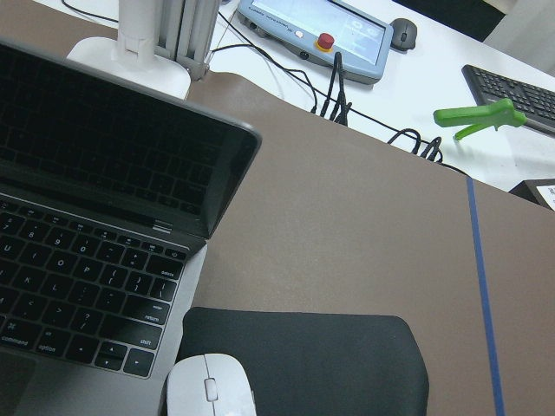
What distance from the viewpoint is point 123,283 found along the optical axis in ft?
1.011

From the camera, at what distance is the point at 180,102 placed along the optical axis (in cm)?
15.8

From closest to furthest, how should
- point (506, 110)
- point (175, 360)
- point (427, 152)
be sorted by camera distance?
point (175, 360) < point (427, 152) < point (506, 110)

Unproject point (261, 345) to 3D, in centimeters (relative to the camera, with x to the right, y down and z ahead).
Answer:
(-1.3, 10.8, 32.2)

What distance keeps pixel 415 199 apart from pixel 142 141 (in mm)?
366

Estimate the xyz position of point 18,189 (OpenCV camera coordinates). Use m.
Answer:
(-0.206, -0.016, 0.319)

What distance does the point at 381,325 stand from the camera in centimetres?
36.6

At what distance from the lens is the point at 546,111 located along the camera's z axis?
3.051 feet

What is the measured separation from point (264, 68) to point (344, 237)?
416 mm

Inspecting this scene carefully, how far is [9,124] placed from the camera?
0.213 meters

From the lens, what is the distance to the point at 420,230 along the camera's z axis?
0.453 meters

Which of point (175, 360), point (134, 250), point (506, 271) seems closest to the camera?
point (175, 360)

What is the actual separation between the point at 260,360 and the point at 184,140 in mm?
201

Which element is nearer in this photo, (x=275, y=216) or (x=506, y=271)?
(x=275, y=216)

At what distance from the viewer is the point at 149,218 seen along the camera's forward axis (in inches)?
13.16

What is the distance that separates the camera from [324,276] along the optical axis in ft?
1.241

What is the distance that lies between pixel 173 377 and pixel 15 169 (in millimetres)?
184

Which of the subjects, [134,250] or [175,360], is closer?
[175,360]

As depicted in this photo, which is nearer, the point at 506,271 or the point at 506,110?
the point at 506,271

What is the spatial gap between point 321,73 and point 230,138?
63.0 cm

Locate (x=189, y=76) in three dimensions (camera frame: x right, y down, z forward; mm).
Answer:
(-96, -145, 438)

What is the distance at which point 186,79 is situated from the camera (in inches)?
16.98

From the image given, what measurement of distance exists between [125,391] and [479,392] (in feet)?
0.993
